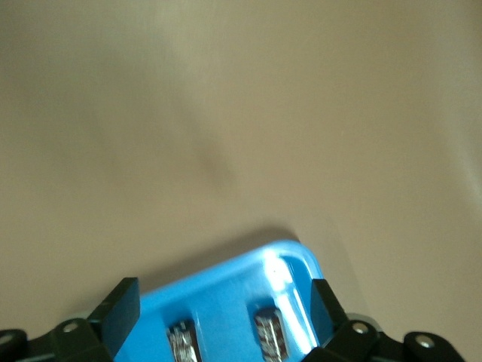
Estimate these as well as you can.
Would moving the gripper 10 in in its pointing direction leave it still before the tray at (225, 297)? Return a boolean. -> False
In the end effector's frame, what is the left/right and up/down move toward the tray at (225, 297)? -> Left 0.3 in, down 2.7 in
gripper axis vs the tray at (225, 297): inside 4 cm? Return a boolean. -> False
